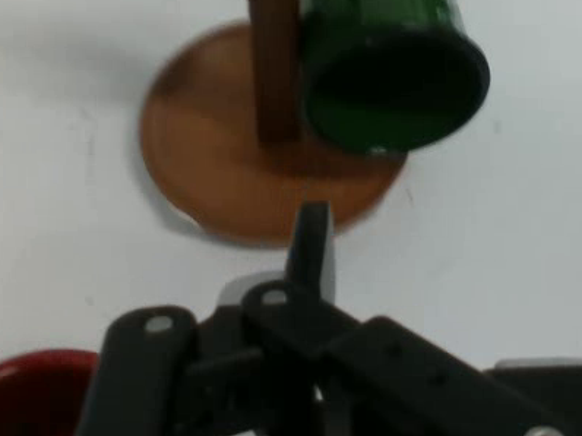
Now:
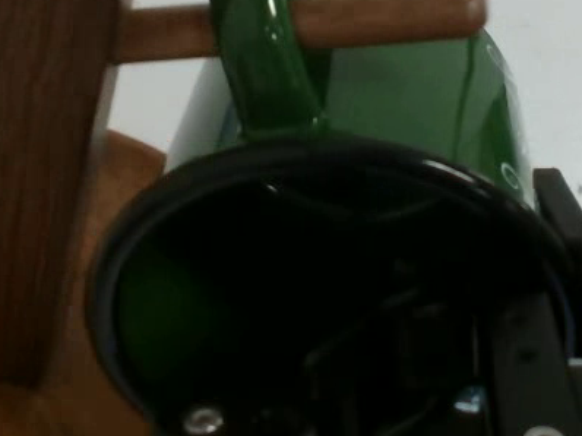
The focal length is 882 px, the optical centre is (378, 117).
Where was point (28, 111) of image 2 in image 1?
[275, 12]
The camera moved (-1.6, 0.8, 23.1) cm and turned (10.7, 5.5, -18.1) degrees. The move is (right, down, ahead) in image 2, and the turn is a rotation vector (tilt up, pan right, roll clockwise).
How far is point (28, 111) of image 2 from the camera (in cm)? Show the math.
Match in image 1: (275, 12)
Lens distortion: small
With the camera's turn undone = (275, 12) rotated by (-10.7, -5.5, 18.1) degrees = (203, 134)
Disparity in x = 203 − 28 = 175 px
Pixels from centre = 203 − 378 = -175 px
Depth = (focal length × move right − pixels from centre × move ahead) ÷ disparity = (882 × (-1.6) − (-175) × 23.1) ÷ 175 = (-1411.2 − (-4042.5)) ÷ 175 = 2631.3 ÷ 175 = 15.0 cm
